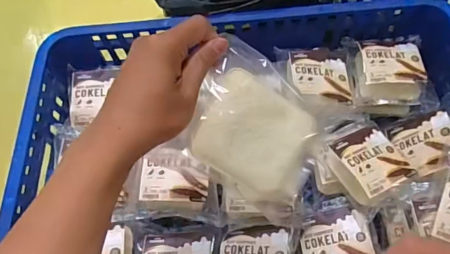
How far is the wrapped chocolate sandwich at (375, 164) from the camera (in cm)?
54.7
